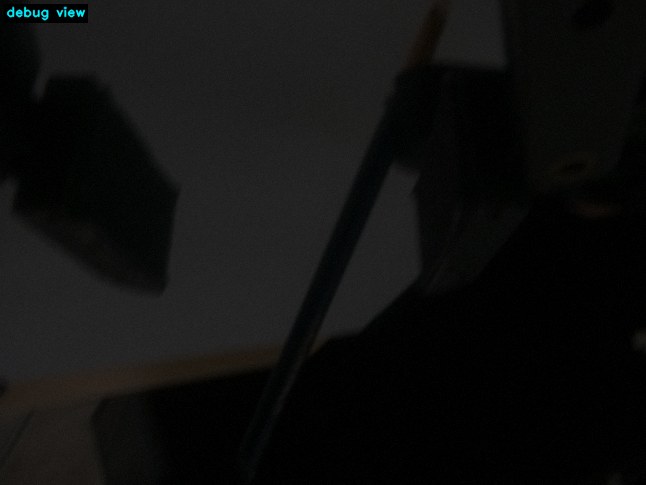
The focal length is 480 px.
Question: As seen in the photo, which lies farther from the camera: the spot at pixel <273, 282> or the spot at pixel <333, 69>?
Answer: the spot at pixel <273, 282>

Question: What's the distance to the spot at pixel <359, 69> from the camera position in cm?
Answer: approx. 27.0 cm

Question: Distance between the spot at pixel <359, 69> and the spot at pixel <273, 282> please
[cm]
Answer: approx. 21.2 cm

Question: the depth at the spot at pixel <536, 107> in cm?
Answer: approx. 6.2 cm

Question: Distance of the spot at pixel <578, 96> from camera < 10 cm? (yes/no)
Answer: yes

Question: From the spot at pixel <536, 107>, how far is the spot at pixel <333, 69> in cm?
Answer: approx. 21.5 cm

